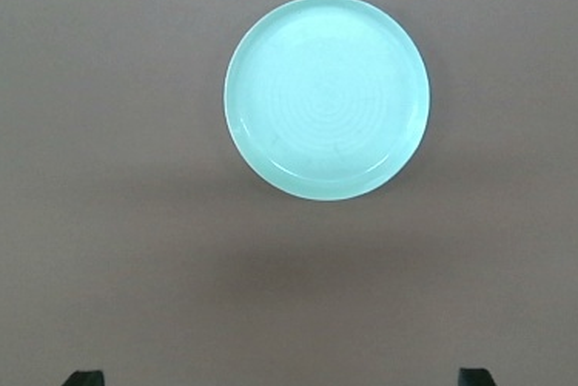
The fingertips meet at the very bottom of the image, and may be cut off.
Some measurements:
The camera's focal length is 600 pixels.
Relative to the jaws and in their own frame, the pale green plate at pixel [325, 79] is 0.6 inches right, 3.9 inches up and 15.4 inches forward.
